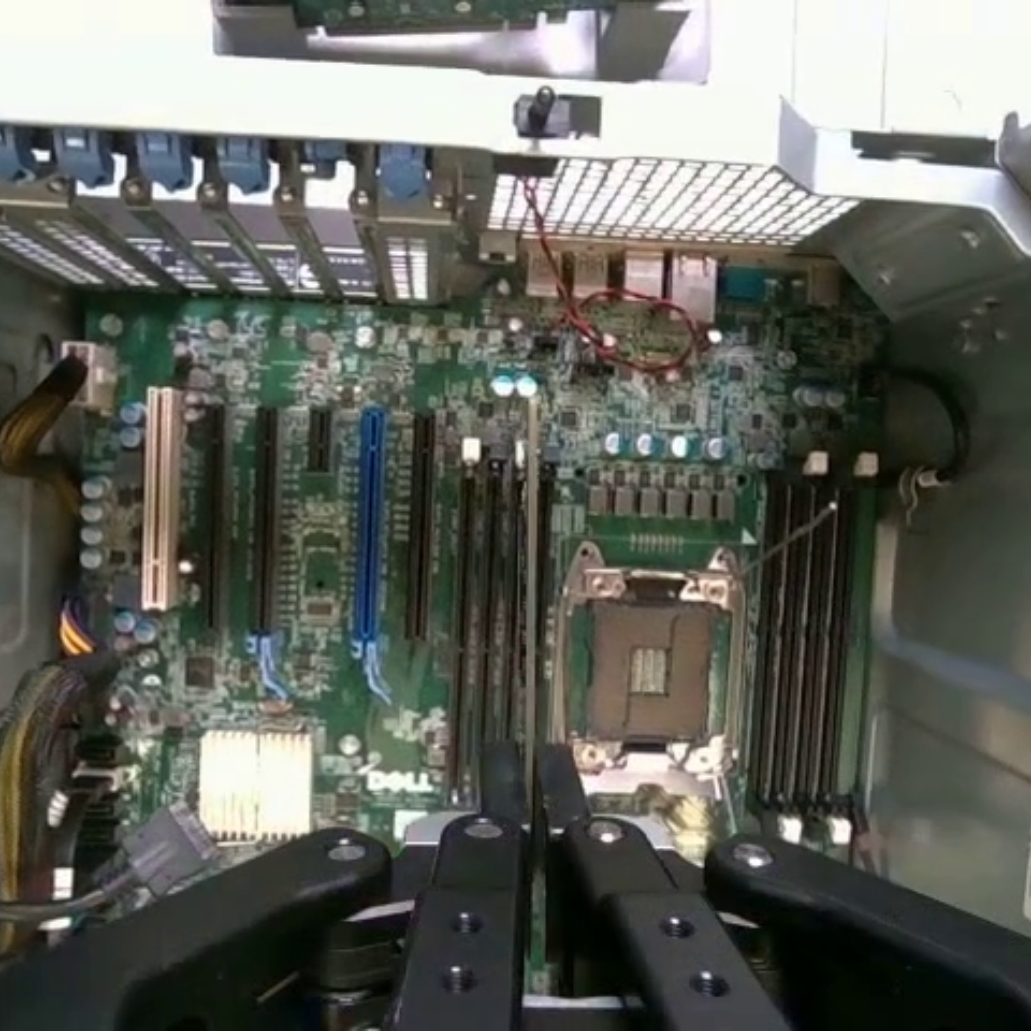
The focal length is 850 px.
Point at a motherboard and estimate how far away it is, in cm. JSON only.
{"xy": [394, 538], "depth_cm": 34.2}
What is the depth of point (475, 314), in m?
0.339
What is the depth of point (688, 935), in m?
0.083
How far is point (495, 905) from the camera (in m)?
0.089
